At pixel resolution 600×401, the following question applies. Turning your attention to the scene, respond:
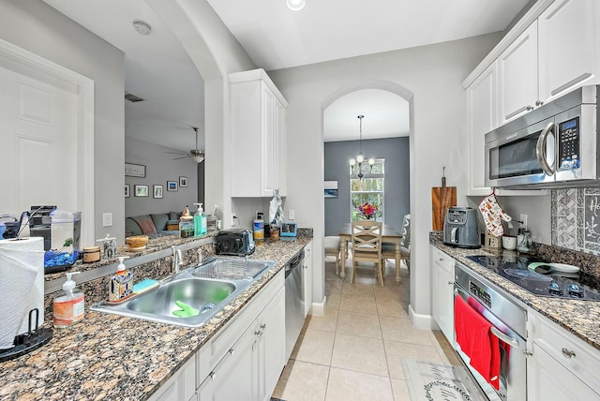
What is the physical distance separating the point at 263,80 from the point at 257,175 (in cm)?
84

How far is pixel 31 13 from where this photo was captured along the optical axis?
170cm

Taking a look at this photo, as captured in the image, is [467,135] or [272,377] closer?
[272,377]

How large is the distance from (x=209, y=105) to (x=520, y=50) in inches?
91.3

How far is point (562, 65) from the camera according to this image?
1.26 meters

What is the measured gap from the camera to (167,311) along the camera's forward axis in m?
1.24

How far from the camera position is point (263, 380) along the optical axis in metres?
1.31

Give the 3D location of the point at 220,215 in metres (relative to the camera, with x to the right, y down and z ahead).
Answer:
(-0.68, 0.12, 2.04)

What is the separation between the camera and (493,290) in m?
1.34

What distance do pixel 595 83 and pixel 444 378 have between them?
1973 mm

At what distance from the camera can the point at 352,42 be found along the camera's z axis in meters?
2.34

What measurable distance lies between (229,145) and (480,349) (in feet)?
7.47

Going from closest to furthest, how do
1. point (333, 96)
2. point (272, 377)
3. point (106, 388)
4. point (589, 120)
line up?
point (106, 388) → point (589, 120) → point (272, 377) → point (333, 96)

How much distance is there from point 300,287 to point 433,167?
1754 mm

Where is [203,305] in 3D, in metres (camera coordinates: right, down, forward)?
(-0.53, 0.58, 1.31)

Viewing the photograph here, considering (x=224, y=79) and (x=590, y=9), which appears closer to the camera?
(x=590, y=9)

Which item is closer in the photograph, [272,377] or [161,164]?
[272,377]

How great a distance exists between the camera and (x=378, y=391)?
5.35 ft

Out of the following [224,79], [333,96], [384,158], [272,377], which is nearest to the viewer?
[272,377]

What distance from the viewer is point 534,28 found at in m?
1.45

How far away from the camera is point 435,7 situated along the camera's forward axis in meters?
1.92

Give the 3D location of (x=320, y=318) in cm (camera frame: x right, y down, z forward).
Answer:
(22, 129, 261)

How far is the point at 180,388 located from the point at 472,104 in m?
2.84
